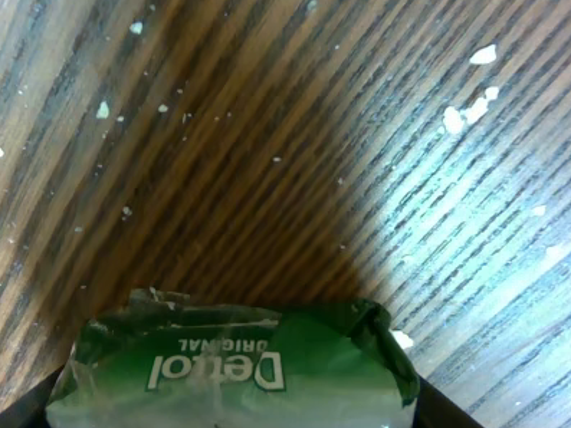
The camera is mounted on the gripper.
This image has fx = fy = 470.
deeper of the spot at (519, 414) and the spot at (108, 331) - the spot at (519, 414)
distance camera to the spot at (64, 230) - 8 cm
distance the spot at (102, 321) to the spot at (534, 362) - 9 cm
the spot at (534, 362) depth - 10 cm
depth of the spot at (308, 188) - 8 cm
